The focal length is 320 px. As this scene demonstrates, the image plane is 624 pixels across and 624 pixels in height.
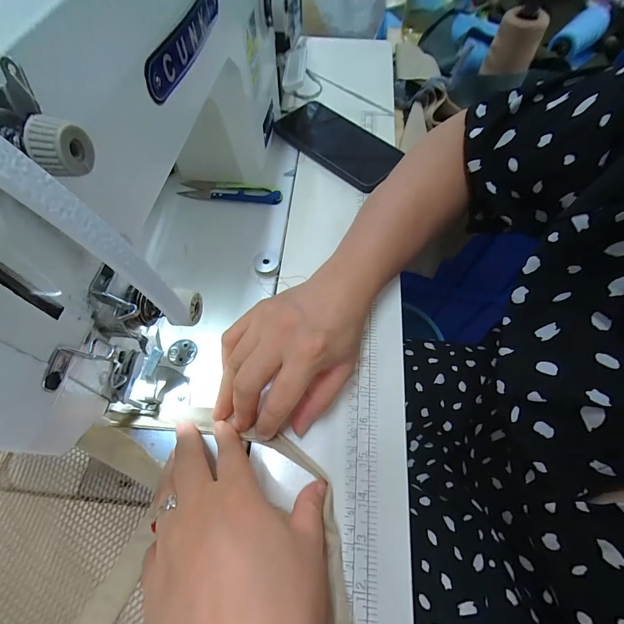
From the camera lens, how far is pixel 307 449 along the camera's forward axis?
0.24m

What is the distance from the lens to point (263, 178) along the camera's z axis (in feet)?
1.23

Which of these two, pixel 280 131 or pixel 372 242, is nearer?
pixel 372 242

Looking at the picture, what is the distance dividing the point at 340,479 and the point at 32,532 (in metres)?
0.21

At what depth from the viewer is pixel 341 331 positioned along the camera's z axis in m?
0.23

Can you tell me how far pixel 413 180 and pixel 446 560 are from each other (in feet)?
1.17

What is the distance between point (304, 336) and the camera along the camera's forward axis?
214 mm

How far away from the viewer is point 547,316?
0.764 feet

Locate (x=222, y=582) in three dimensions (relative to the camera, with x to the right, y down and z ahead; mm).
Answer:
(-37, 113, 132)

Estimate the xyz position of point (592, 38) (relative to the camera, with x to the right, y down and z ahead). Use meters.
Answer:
(0.470, -0.458, 0.533)

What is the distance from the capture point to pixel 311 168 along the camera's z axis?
39.1 centimetres

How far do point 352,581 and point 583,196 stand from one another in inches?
11.27

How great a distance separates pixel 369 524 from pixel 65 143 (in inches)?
10.22

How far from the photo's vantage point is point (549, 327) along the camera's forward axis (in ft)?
0.76

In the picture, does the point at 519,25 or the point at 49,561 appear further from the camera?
the point at 519,25

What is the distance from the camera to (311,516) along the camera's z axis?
0.19m

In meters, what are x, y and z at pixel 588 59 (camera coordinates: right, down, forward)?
(0.476, -0.436, 0.548)

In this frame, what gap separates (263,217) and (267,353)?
19.0 centimetres

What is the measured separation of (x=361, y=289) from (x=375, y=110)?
31.9cm

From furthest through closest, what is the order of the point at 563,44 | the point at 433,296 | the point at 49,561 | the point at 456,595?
1. the point at 433,296
2. the point at 563,44
3. the point at 456,595
4. the point at 49,561

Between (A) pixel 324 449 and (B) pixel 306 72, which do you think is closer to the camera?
(A) pixel 324 449

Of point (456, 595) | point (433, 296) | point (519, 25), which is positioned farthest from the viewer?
point (433, 296)

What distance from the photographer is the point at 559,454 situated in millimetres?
220
